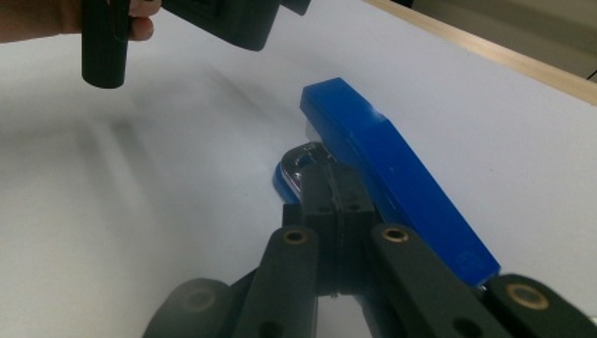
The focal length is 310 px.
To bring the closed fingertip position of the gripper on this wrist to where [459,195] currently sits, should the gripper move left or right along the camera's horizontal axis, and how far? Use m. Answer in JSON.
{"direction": "right", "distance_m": 0.086}

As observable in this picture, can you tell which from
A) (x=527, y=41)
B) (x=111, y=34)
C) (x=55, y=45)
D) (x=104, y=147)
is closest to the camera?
(x=111, y=34)

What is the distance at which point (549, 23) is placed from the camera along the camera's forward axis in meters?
1.057

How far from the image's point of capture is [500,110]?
242 mm

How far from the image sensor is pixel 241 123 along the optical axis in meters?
0.222

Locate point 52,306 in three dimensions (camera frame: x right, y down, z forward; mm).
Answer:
(-104, 58, 129)

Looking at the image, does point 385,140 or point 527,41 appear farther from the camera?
point 527,41

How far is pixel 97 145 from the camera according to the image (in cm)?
20.0

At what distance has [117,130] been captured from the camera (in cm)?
21.1

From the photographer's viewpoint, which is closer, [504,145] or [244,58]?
[504,145]

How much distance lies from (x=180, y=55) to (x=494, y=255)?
0.296m

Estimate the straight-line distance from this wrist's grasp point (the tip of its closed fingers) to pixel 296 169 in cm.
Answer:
5.5

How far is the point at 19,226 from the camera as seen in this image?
15.6 centimetres

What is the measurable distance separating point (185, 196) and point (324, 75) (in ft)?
0.549

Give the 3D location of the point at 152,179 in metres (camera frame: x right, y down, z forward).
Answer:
(-0.086, 0.007, 0.181)

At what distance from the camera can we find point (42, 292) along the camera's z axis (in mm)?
133

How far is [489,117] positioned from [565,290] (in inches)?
5.38

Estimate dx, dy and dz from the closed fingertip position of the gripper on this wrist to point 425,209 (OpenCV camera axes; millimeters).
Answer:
(39, 9, 1)

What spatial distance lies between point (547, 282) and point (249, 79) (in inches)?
9.43

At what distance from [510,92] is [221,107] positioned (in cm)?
24.3

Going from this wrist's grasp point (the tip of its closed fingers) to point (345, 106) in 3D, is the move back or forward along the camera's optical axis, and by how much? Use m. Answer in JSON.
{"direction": "forward", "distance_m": 0.027}

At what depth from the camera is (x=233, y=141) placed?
20.7 centimetres

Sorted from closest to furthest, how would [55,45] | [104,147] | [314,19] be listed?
1. [104,147]
2. [55,45]
3. [314,19]

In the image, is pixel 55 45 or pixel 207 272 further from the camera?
pixel 55 45

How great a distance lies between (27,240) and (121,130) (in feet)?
0.289

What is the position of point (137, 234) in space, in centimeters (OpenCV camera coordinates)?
(-8.1, 3.3, 15.4)

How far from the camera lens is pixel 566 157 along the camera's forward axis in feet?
0.671
